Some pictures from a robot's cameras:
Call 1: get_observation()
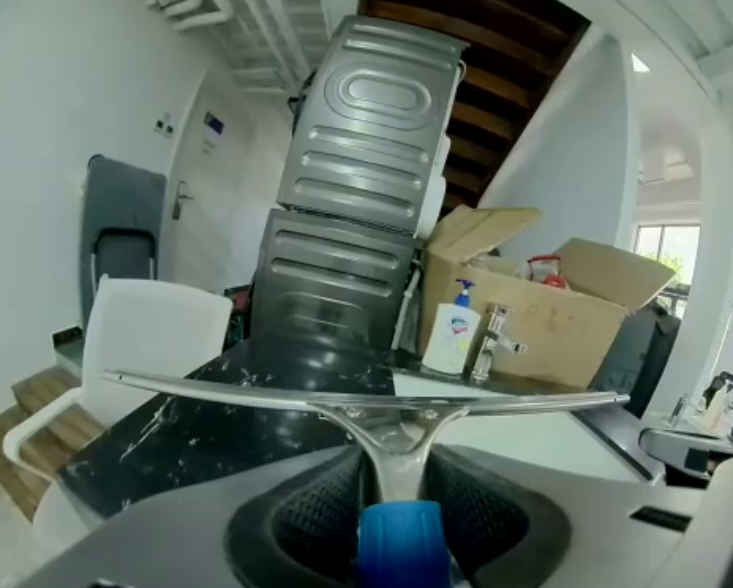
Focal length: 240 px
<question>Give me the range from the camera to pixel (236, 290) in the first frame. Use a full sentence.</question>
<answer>The image puts pixel (236, 290) in the first frame at a depth of 2.90 m.</answer>
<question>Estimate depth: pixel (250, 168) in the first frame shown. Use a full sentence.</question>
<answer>The range from the camera to pixel (250, 168) in the first frame shown is 2.74 m.</answer>
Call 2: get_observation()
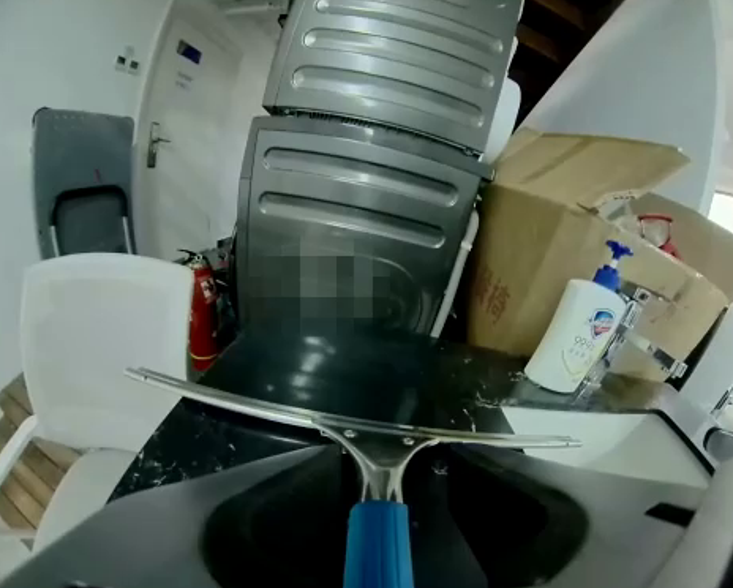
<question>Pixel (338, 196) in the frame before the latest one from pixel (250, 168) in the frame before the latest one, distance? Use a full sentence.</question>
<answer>As the crow flies, pixel (338, 196) in the frame before the latest one to pixel (250, 168) in the frame before the latest one is 2.68 m.</answer>
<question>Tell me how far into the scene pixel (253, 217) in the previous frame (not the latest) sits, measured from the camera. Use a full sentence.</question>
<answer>The image puts pixel (253, 217) in the previous frame (not the latest) at a depth of 3.07 m.</answer>
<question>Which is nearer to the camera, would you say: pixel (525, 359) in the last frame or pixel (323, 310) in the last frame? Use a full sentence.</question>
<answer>Comparing pixel (525, 359) in the last frame and pixel (323, 310) in the last frame, the smaller distance from the camera belongs to pixel (525, 359) in the last frame.</answer>
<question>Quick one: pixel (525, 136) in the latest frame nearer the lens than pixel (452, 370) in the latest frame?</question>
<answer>no</answer>
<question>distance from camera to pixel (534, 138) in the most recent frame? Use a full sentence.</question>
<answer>Pixel (534, 138) in the most recent frame is at a depth of 0.57 m.</answer>
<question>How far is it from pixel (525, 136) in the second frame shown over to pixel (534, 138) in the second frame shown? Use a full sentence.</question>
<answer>The direct distance between pixel (525, 136) in the second frame shown and pixel (534, 138) in the second frame shown works out to 0.05 m.</answer>
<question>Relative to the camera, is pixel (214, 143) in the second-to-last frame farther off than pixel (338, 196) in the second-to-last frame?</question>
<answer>yes</answer>
